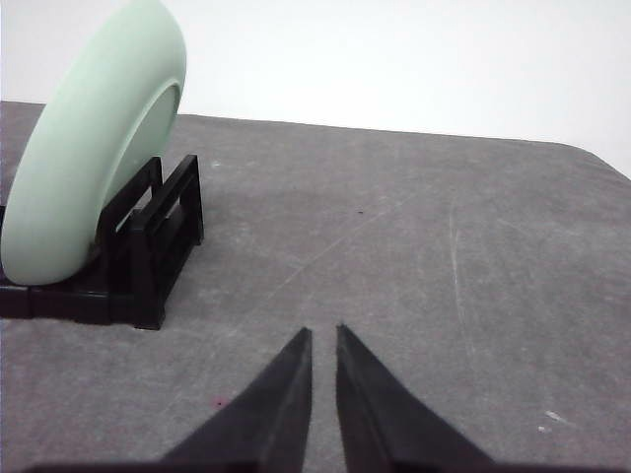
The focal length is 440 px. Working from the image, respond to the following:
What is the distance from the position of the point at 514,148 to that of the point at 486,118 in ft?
0.209

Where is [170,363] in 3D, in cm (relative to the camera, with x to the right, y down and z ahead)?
(-9.3, 7.7, 27.0)

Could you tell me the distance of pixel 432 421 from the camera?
0.255ft

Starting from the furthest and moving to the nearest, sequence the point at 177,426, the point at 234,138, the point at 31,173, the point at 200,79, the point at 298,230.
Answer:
the point at 200,79 > the point at 234,138 > the point at 298,230 > the point at 177,426 > the point at 31,173

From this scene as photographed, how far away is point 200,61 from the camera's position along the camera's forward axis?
2.153ft

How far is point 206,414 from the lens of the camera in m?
0.242

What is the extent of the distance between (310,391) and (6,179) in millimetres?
488

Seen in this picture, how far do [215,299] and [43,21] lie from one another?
558mm

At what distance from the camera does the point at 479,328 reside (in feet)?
1.053

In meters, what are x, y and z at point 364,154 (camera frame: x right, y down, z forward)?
(0.055, -0.111, 0.607)

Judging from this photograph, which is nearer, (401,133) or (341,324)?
(341,324)

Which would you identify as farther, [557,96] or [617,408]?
[557,96]

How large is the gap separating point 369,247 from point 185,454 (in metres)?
0.341

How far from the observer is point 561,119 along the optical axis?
2.294 feet

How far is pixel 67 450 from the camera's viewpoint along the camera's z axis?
21.7cm

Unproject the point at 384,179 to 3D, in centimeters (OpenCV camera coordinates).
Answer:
(7.3, -6.7, 53.8)

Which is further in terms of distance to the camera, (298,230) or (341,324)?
(298,230)

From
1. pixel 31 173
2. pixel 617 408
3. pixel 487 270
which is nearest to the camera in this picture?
pixel 31 173

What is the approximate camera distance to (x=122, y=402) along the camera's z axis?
24.4cm

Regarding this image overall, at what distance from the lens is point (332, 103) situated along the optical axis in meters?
0.687

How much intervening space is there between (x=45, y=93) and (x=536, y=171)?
721 millimetres

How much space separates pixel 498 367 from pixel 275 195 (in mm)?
280

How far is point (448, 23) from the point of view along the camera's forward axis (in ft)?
2.066
